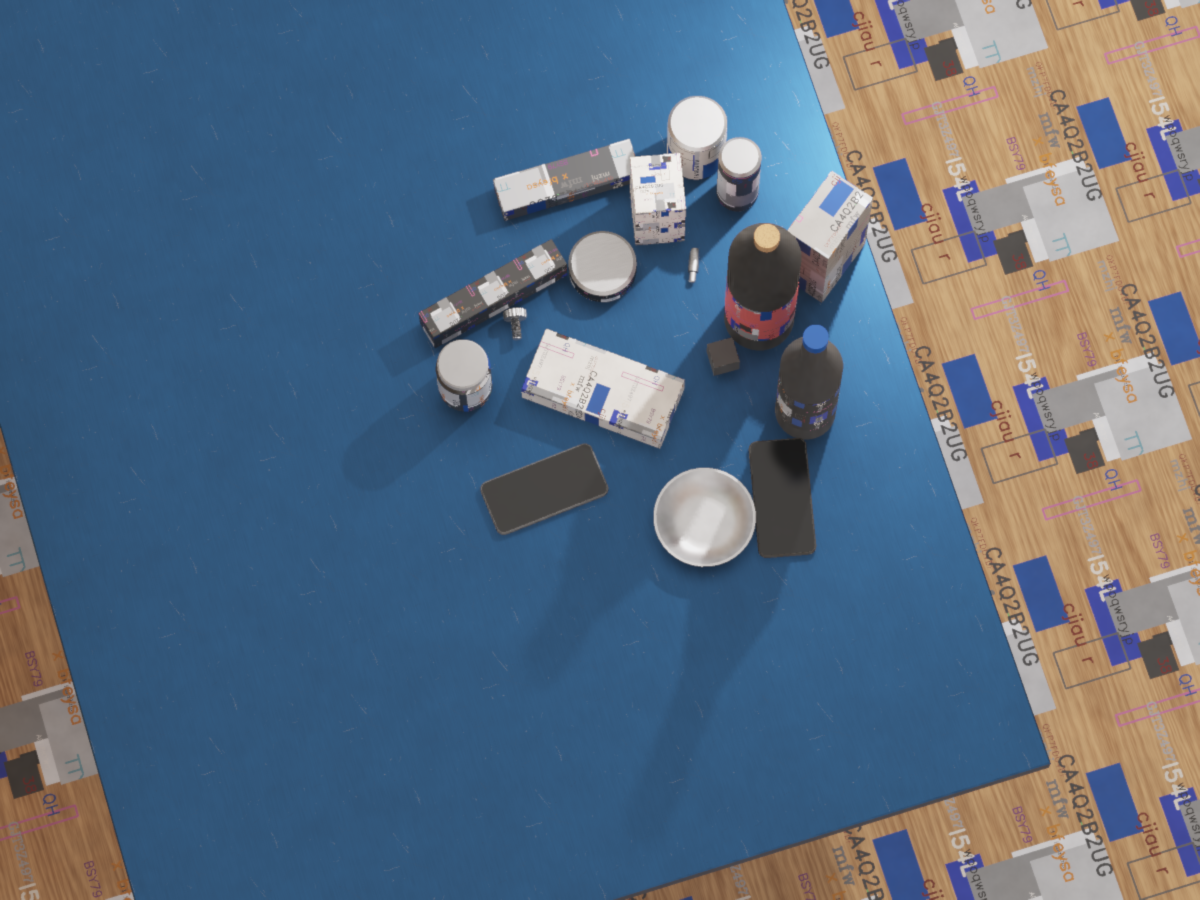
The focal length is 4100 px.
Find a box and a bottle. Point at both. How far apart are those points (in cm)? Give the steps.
Box: at (493, 293), depth ≈ 510.9 cm
Bottle: at (762, 286), depth ≈ 490.4 cm
Gap in the image plane ≈ 32.7 cm
Depth gap = 510.9 - 490.4 = 20.5 cm
Distance = √(gap in the image plane² + depth gap²) = √(32.7² + 20.5²) = 38.6 cm
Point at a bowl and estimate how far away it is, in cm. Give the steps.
Pixel: (704, 517)
Edge pixels: (654, 517), (755, 517)
Size in the image = 755 - 654 = 101 px
Real size ≈ 12.4 cm
Distance from the camera = focal length × real size / size in the image = 4100 × 12.4 / 101 = 503.4 cm
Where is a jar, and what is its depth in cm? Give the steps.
Pixel: (464, 375)
Edge pixels: (437, 378), (490, 372)
Size in the image = √((490 - 437)² + (378 - 372)²) = 53 px
Real size ≈ 6.5 cm
Distance from the camera = focal length × real size / size in the image = 4100 × 6.5 / 53 = 502.8 cm
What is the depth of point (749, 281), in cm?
490.4
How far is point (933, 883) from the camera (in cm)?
558.3
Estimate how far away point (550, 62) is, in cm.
524.3
